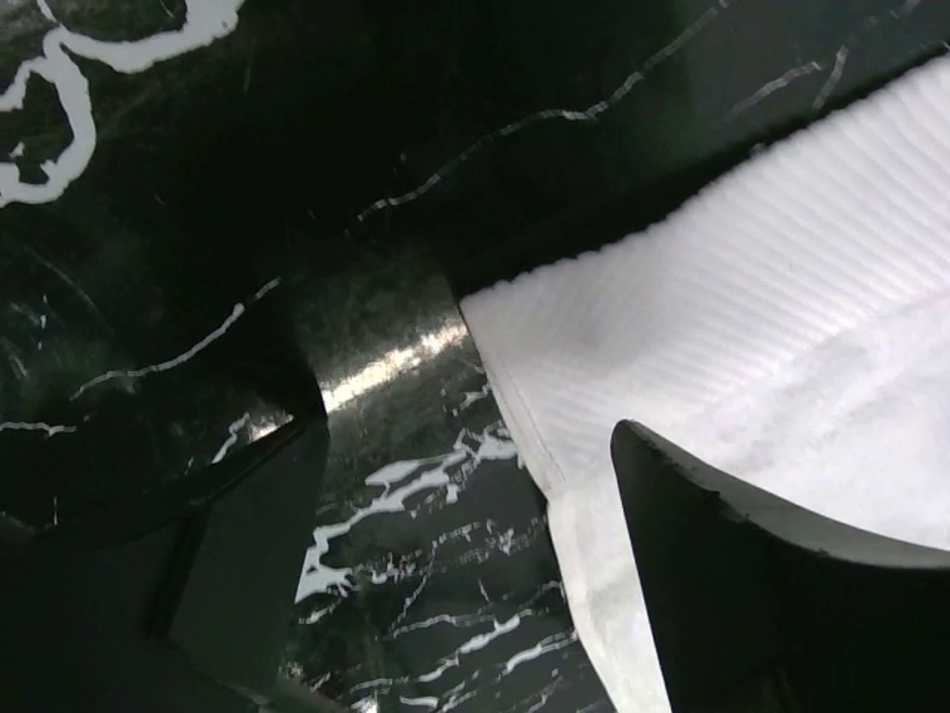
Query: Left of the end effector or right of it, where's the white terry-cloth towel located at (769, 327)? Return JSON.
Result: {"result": "right"}
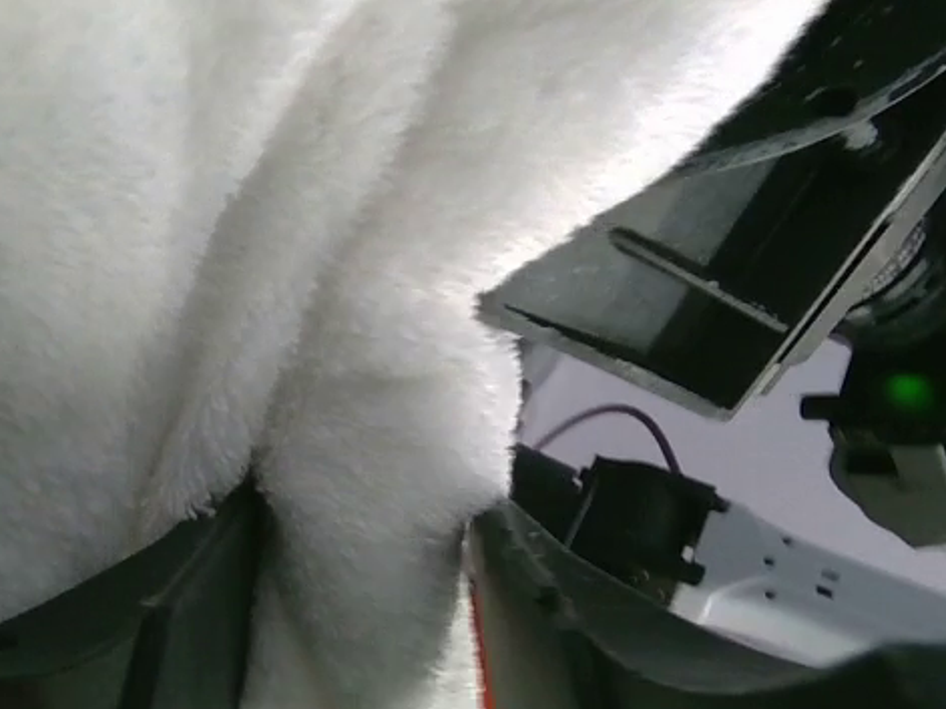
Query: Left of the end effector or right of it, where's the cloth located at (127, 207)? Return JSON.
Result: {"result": "left"}
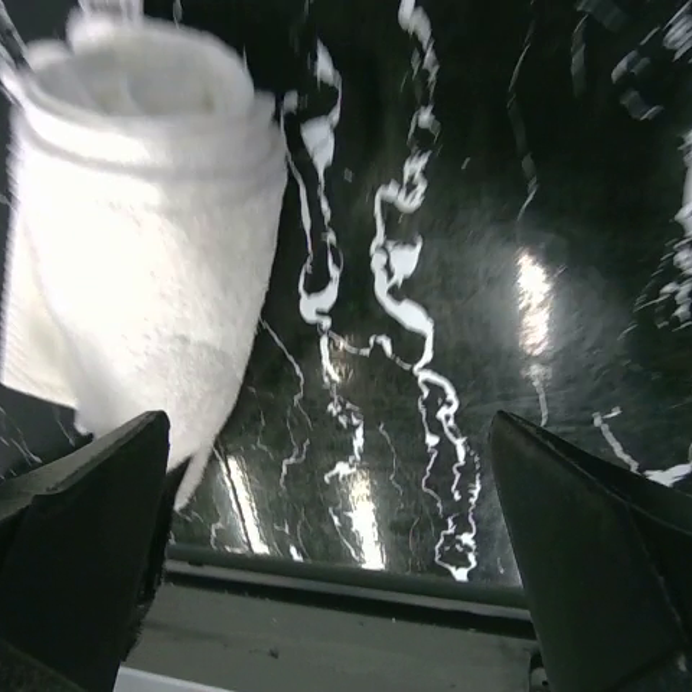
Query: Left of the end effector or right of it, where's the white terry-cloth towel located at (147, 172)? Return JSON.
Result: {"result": "left"}
